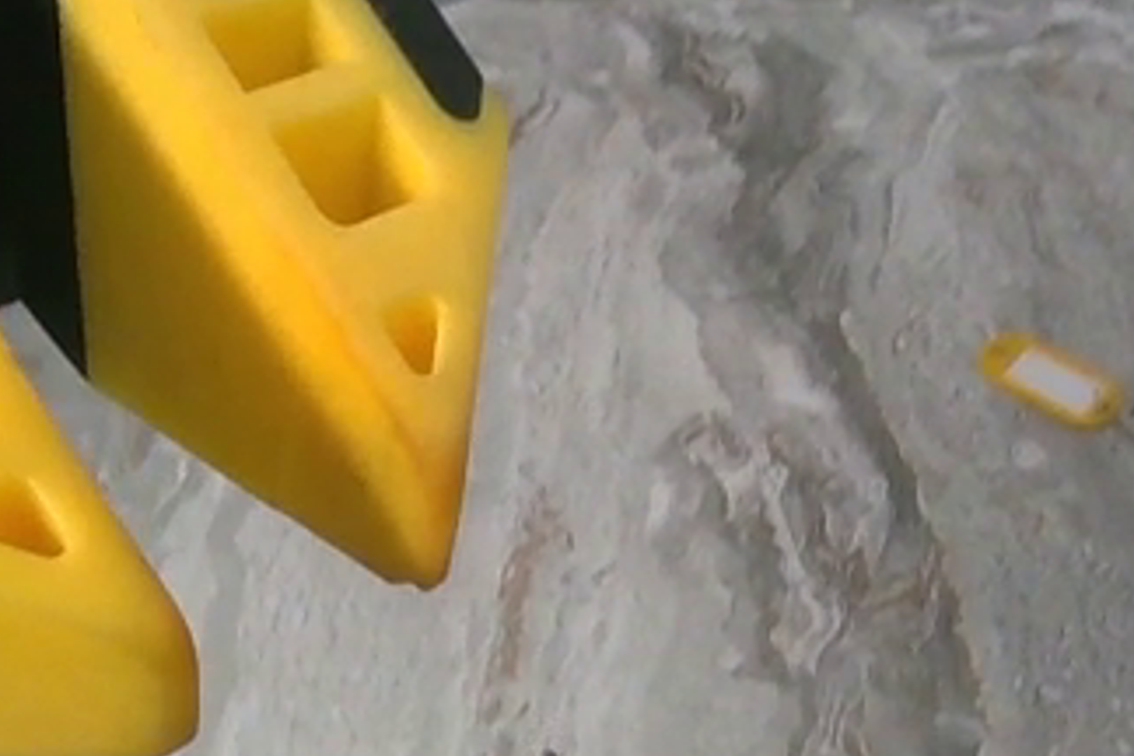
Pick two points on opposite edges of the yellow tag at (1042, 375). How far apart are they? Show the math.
True size ≈ 4.7 cm
Edge pixels: (985, 347), (1117, 413)
Size in the image = sqrt((1117 - 985)^2 + (413 - 347)^2) = 148 px
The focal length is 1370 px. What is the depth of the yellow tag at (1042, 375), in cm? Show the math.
Depth = focal length * true size / size in the image = 1370 * 4.7 / 148 = 43.5 cm
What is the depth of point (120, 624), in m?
0.084
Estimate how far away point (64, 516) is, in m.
0.085
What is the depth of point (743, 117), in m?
0.556
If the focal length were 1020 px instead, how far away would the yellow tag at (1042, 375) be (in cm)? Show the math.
Depth = focal length * true size / size in the image = 1020 * 4.7 / 148 = 32.4 cm
